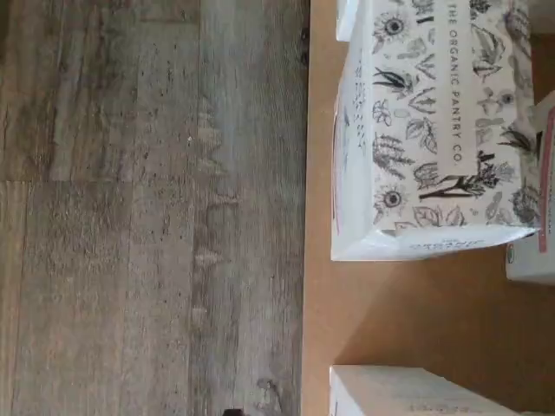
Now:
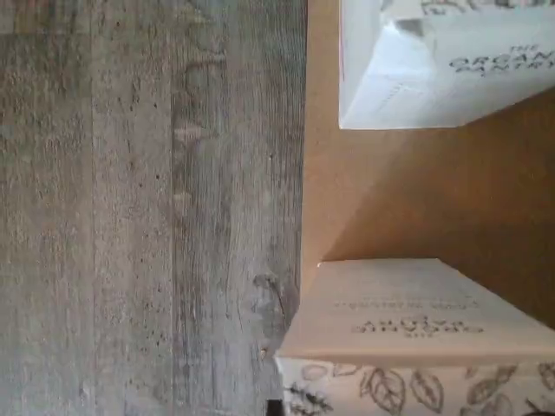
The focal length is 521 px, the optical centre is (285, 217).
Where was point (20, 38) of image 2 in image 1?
[74, 184]
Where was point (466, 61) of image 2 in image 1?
[419, 245]
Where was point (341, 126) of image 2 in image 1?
[332, 259]
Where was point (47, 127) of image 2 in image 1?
[90, 254]
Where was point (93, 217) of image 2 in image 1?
[123, 328]
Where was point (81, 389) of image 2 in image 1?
out of view
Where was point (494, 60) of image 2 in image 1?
[434, 245]
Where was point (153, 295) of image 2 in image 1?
[170, 397]
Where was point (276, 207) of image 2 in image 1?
[276, 319]
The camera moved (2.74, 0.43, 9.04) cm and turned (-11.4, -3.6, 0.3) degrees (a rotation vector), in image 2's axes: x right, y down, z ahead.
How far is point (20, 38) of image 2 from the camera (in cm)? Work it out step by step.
Match in image 1: (74, 184)
Lens distortion: small
Corrected for the turn = (74, 184) rotated by (11.4, 3.6, -0.3) degrees = (105, 80)
Shift in x = 105 - 20 = 85 px
Pixels from centre = 105 - 285 = -180 px
Depth = (focal length × move right - pixels from centre × move ahead) / shift = (521 × 2.74 - (-180) × 9.04) / 85 = (1427.54 - (-1627.2)) / 85 = 3054.74 / 85 = 35.9 cm
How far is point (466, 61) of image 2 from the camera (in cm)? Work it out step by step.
Match in image 1: (419, 245)
Lens distortion: small
Corrected for the turn = (419, 245) rotated by (11.4, 3.6, -0.3) degrees = (456, 139)
Shift in y = 139 - 61 = 78 px
Pixels from centre = 139 - 217 = -78 px
Depth = (focal length × move down - pixels from centre × move ahead) / shift = (521 × 0.43 - (-78) × 9.04) / 78 = (224.03 - (-705.12)) / 78 = 929.15 / 78 = 11.9 cm
